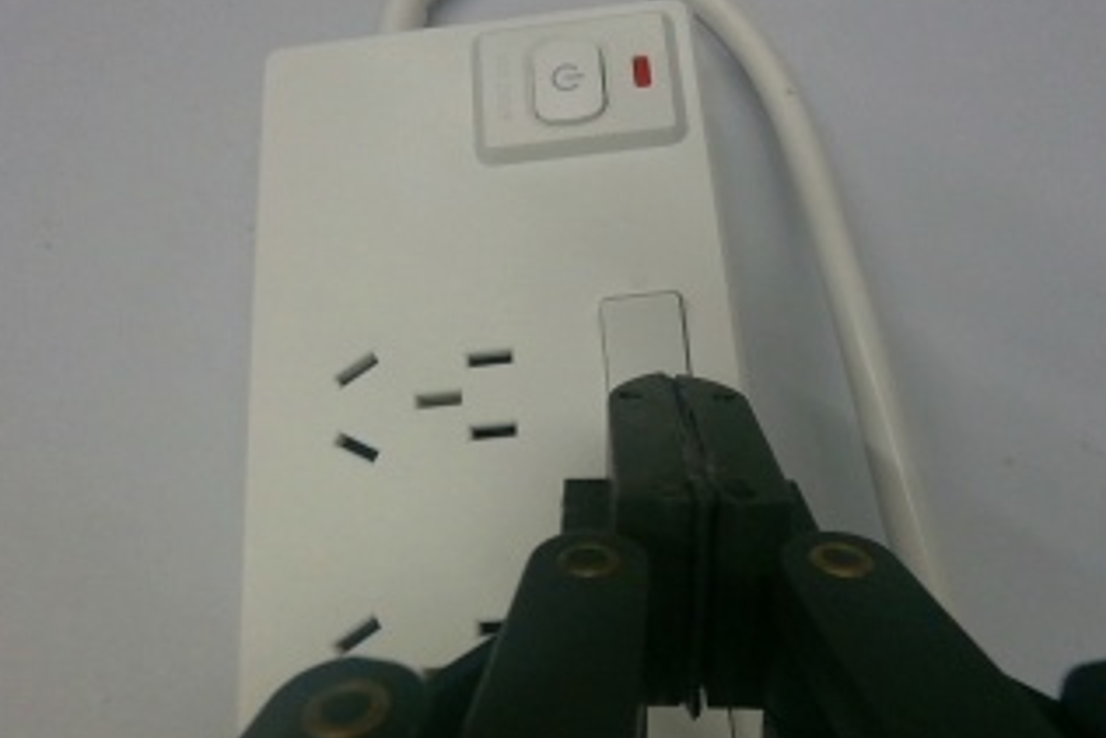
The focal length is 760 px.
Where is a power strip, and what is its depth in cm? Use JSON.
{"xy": [488, 253], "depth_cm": 13.5}
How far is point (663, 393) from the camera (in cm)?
9.5
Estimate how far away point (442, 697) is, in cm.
6.3
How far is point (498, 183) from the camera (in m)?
0.138
